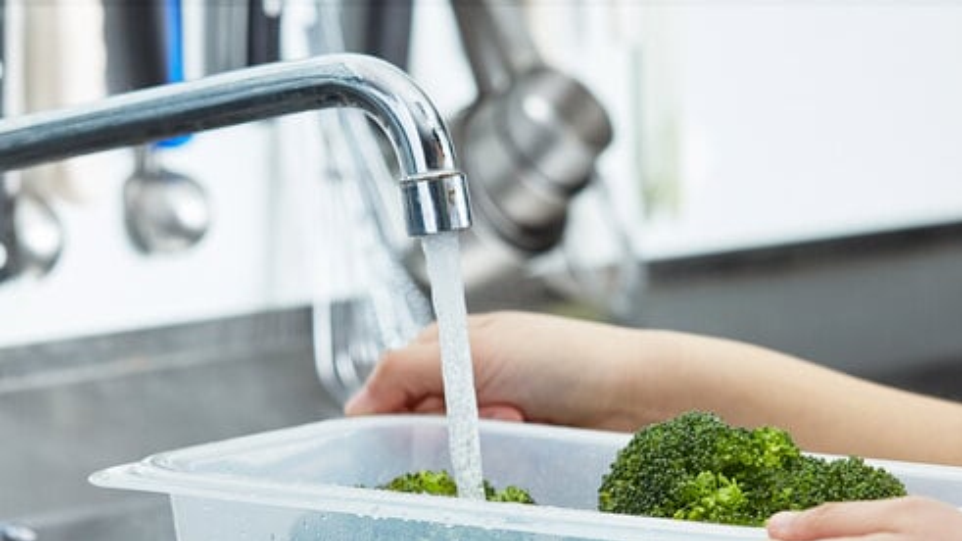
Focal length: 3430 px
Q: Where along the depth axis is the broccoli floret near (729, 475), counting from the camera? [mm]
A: 1210
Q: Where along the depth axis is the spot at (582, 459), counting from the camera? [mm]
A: 1367
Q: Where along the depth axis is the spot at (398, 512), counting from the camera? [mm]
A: 1172
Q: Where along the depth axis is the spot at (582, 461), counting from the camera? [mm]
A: 1368
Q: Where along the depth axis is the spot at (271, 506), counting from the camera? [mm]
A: 1206
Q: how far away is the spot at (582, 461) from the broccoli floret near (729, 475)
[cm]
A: 16.6
